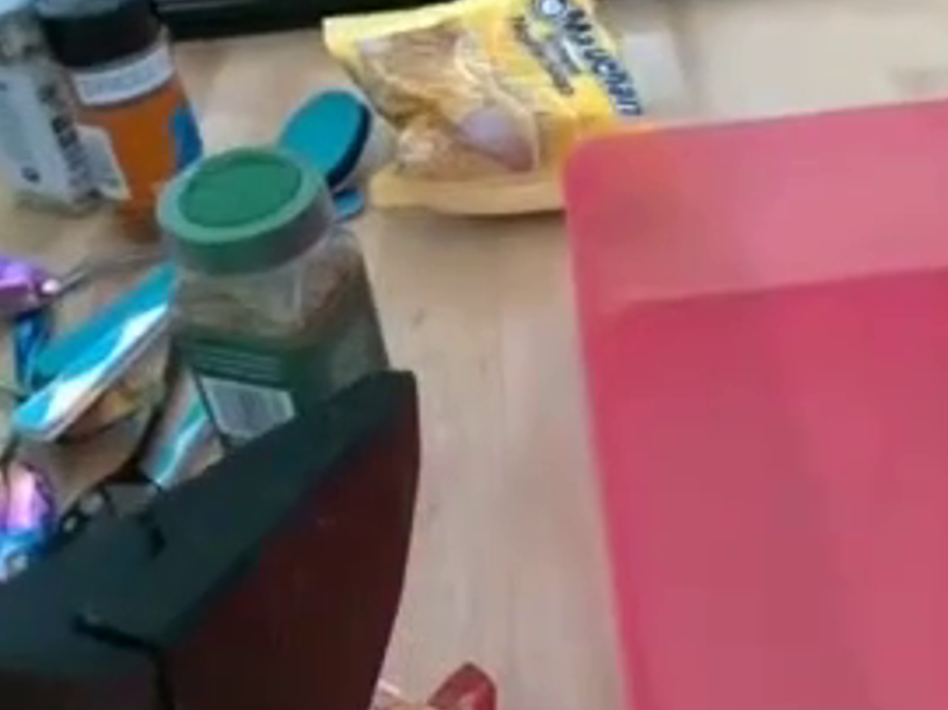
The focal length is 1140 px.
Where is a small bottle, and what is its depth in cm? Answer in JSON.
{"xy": [99, 22], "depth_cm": 41.4}
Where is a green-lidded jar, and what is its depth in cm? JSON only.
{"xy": [281, 341], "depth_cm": 30.6}
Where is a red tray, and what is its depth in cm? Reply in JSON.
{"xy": [841, 264], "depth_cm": 41.7}
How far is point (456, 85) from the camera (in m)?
0.46
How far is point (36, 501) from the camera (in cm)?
34.9
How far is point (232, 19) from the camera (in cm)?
61.5
